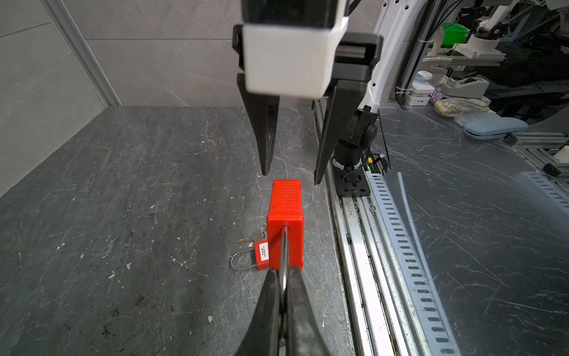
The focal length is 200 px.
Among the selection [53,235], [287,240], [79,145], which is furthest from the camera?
[79,145]

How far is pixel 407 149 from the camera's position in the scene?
53.2 centimetres

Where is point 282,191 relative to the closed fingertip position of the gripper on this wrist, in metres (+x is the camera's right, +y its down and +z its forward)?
(0.000, -0.037, 0.039)

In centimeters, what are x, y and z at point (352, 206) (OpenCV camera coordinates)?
(14.2, 7.2, 41.4)

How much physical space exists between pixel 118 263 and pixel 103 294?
0.143 ft

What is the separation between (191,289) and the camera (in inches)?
12.20

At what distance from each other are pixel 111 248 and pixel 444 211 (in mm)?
631

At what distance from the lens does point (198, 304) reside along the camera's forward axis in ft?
0.97

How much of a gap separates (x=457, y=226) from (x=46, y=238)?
0.76 meters

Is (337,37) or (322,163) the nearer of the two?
(337,37)

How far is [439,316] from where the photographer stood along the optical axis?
0.934 feet

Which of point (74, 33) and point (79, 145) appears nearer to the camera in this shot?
point (79, 145)

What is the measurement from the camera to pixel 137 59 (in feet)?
2.15

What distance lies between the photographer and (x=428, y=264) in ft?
1.09

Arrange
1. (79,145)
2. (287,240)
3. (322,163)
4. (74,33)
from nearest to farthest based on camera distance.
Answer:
(287,240) < (322,163) < (79,145) < (74,33)

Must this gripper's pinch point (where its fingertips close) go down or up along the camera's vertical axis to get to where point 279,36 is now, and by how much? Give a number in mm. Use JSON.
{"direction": "up", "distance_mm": 90}

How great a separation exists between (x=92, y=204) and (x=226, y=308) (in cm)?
36.0

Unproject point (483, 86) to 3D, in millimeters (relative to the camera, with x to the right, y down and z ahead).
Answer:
(674, -259, 670)

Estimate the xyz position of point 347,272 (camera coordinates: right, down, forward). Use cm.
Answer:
(10.4, 15.9, 32.9)

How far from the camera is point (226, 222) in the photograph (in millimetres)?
389

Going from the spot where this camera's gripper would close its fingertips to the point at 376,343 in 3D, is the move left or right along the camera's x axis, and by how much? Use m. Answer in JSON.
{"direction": "right", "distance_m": 0.125}

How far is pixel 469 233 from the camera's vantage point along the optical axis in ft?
1.21

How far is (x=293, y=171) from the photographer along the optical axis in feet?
1.58

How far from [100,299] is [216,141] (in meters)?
0.37

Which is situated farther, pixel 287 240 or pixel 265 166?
pixel 265 166

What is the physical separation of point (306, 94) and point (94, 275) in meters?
0.44

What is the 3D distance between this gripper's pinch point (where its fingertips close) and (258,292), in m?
0.25
